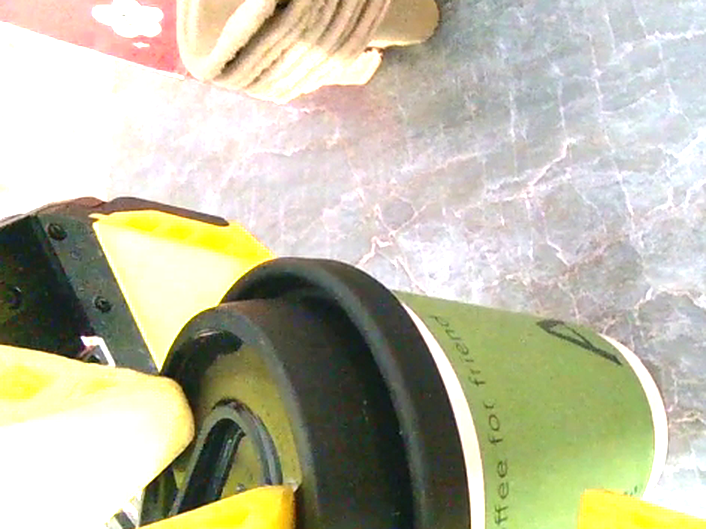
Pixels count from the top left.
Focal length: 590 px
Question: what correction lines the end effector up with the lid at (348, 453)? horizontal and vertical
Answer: Left: 1.4 cm and up: 1.6 cm

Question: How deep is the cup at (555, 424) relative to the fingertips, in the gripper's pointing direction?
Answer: 2.4 cm

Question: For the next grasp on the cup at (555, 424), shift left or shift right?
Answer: Right

